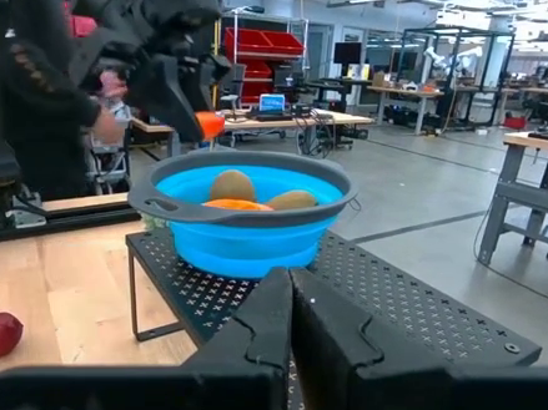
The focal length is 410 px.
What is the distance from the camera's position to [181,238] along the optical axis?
0.347 meters

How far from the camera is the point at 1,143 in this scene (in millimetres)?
622

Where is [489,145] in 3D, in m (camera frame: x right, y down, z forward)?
(3.363, -0.933, 6.556)

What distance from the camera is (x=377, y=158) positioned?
17.459 ft

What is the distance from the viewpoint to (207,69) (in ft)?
1.358

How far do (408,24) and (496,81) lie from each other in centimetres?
156.2

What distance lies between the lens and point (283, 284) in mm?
91

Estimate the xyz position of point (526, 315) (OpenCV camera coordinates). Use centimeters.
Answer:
(130.6, 57.9, 216.4)

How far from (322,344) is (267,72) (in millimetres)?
5366

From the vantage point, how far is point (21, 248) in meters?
0.663

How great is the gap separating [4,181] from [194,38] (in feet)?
1.507

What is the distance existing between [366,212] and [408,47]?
3.784 metres

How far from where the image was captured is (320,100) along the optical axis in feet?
18.694

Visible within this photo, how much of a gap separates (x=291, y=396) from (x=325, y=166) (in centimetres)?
25.8

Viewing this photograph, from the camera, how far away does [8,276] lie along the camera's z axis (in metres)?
0.581

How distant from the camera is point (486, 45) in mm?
6038

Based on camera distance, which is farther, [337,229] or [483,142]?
[483,142]

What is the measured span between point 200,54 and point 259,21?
217.85 inches

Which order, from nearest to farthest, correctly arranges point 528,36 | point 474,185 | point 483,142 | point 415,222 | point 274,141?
point 415,222
point 474,185
point 274,141
point 528,36
point 483,142

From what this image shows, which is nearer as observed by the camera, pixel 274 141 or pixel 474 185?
pixel 474 185

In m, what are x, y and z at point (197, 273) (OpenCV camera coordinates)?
(-0.071, 0.064, 0.369)

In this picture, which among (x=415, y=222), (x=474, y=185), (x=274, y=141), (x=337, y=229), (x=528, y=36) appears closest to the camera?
(x=337, y=229)

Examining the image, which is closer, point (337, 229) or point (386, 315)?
point (386, 315)
